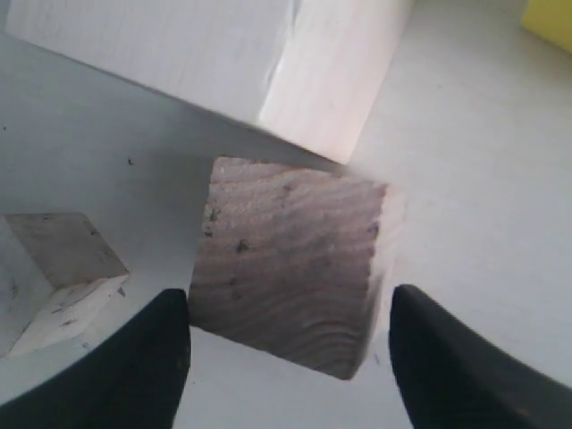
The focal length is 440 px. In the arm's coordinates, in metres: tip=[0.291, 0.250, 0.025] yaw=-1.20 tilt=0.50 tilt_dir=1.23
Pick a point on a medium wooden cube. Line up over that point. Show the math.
Medium wooden cube: at (290, 269)
Where the gripper would land: (290, 320)
Offset right in the image ≈ 0.003 m
Offset up in the image ≈ 0.016 m
Image right, in the arm's axes = (cos(yaw), sin(yaw)) = (cos(-1.20), sin(-1.20)) = (0.362, -0.932)
Image up, in the arm's axes = (-sin(yaw), cos(yaw)) = (0.932, 0.362)
Move = offset right · image right + offset up · image up = 0.003 · (0.362, -0.932) + 0.016 · (0.932, 0.362) = (0.016, 0.003) m
New position = tip + move = (0.291, 0.250) + (0.016, 0.003) = (0.307, 0.253) m
Distance to move = √(0.016² + 0.003²) = 0.016 m
Lined up already (within 0.02 m)? 0.016 < 0.02, so yes
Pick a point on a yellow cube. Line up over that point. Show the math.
Yellow cube: at (550, 21)
Where the gripper would land: (290, 320)
Offset right in the image ≈ 0.064 m
Offset up in the image ≈ 0.085 m
Image right, in the arm's axes = (cos(yaw), sin(yaw)) = (cos(-1.20), sin(-1.20)) = (0.362, -0.932)
Image up, in the arm's axes = (-sin(yaw), cos(yaw)) = (0.932, 0.362)
Move = offset right · image right + offset up · image up = 0.064 · (0.362, -0.932) + 0.085 · (0.932, 0.362) = (0.102, -0.029) m
New position = tip + move = (0.291, 0.250) + (0.102, -0.029) = (0.393, 0.221) m
Distance to move = √(0.102² + (-0.029)²) = 0.106 m
Lined up already (within 0.02 m)? 0.106 ≥ 0.02, so no
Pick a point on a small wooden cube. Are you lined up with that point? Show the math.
Small wooden cube: at (58, 273)
Where the gripper would land: (290, 320)
Offset right in the image ≈ -0.095 m
Offset up in the image ≈ 0.001 m
Image right, in the arm's axes = (cos(yaw), sin(yaw)) = (cos(-1.20), sin(-1.20)) = (0.362, -0.932)
Image up, in the arm's axes = (-sin(yaw), cos(yaw)) = (0.932, 0.362)
Move = offset right · image right + offset up · image up = -0.095 · (0.362, -0.932) + 0.001 · (0.932, 0.362) = (-0.033, 0.089) m
New position = tip + move = (0.291, 0.250) + (-0.033, 0.089) = (0.258, 0.339) m
Distance to move = √((-0.033)² + 0.089²) = 0.095 m
Lined up (within 0.02 m)? 0.095 ≥ 0.02, so no
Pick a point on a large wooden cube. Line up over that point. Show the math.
Large wooden cube: at (224, 63)
Where the gripper would land: (290, 320)
Offset right in the image ≈ -0.003 m
Offset up in the image ≈ 0.061 m
Image right, in the arm's axes = (cos(yaw), sin(yaw)) = (cos(-1.20), sin(-1.20)) = (0.362, -0.932)
Image up, in the arm's axes = (-sin(yaw), cos(yaw)) = (0.932, 0.362)
Move = offset right · image right + offset up · image up = -0.003 · (0.362, -0.932) + 0.061 · (0.932, 0.362) = (0.056, 0.025) m
New position = tip + move = (0.291, 0.250) + (0.056, 0.025) = (0.347, 0.275) m
Distance to move = √(0.056² + 0.025²) = 0.061 m
Lined up already (within 0.02 m)? 0.061 ≥ 0.02, so no
